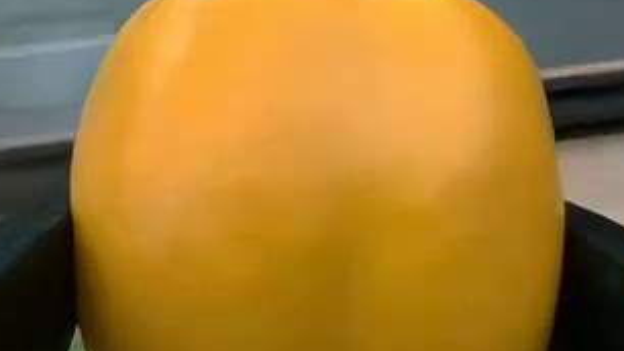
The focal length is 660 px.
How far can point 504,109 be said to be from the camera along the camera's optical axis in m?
0.09

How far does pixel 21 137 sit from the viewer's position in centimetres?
26.0

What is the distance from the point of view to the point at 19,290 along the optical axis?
80 millimetres

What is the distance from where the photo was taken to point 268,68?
0.08 m

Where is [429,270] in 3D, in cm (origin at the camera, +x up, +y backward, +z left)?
(-1.1, -8.1, -1.3)

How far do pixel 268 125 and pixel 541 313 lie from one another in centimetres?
4.2

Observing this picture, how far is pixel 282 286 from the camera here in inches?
3.10

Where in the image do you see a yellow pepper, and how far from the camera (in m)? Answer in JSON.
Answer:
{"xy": [315, 209], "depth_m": 0.079}

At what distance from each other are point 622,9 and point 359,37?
1616mm

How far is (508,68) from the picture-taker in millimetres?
90

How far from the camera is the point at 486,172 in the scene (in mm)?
83

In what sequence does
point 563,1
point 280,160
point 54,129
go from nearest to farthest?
point 280,160, point 54,129, point 563,1

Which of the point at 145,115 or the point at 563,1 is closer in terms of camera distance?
the point at 145,115

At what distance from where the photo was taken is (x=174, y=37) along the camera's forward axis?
0.08 metres

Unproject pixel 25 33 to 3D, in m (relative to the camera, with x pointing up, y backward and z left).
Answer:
(0.069, -0.304, 0.140)

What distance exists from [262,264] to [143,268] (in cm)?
1.5

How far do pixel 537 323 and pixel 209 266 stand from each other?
0.139 feet

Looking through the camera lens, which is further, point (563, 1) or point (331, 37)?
point (563, 1)
